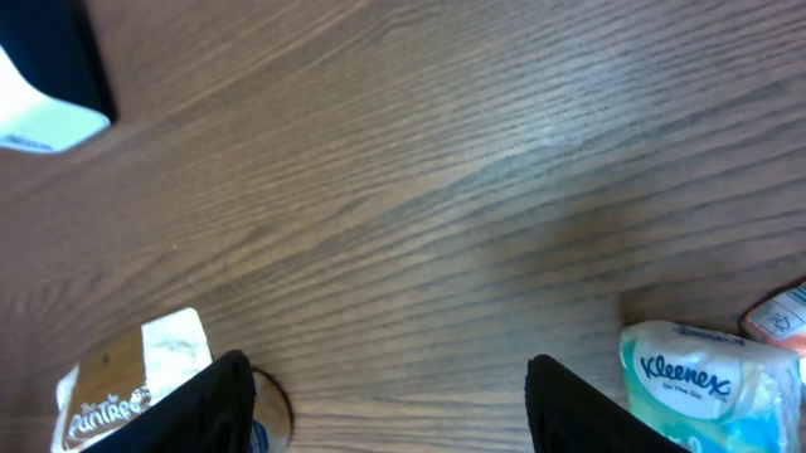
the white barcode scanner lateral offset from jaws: 0.232 meters left
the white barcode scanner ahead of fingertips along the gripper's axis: 0.206 meters
